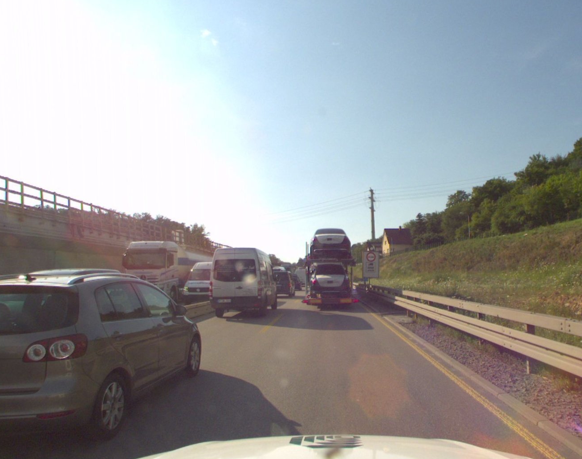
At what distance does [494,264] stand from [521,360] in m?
40.2

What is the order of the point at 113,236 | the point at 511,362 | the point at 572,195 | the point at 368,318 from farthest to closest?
1. the point at 572,195
2. the point at 113,236
3. the point at 368,318
4. the point at 511,362

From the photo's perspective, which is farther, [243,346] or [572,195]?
[572,195]

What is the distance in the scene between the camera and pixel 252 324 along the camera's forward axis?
45.4 ft

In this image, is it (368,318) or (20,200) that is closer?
(368,318)

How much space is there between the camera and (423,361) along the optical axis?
715 centimetres

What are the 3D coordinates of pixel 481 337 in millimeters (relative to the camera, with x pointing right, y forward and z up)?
(3655, 7887, -2050)

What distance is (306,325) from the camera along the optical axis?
13.1 meters

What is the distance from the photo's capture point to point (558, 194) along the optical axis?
2733 inches

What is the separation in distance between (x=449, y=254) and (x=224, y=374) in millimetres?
56037

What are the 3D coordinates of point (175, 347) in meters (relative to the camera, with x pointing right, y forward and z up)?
(-1.57, 5.92, -1.61)

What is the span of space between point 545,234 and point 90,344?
46.4 m

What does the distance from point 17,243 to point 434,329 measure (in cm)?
2258

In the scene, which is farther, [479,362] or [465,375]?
[479,362]

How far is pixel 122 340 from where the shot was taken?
450 cm

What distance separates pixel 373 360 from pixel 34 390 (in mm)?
5440

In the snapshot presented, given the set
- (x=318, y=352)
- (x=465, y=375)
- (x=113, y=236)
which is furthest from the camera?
(x=113, y=236)

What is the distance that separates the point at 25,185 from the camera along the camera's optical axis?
2410 centimetres

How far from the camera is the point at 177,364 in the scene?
229 inches

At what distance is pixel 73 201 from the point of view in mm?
28254

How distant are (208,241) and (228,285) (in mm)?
43641

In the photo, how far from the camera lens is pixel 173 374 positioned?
583 centimetres

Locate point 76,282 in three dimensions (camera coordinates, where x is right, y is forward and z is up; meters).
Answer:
(-2.04, 4.26, -0.52)
